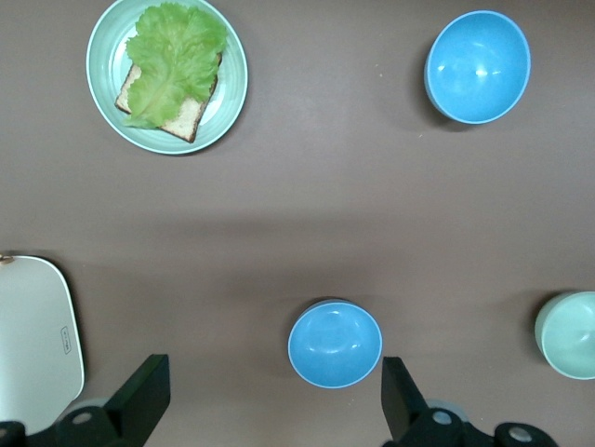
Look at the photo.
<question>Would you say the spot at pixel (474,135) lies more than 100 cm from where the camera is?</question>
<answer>Nope.</answer>
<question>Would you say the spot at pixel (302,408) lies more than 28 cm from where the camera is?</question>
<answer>Yep.</answer>
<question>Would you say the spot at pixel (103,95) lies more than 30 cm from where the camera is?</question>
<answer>Yep.</answer>
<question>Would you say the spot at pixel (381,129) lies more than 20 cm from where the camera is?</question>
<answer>Yep.</answer>
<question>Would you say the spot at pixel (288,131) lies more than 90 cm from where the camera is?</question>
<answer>Nope.</answer>
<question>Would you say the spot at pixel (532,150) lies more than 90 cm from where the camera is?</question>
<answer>Nope.</answer>
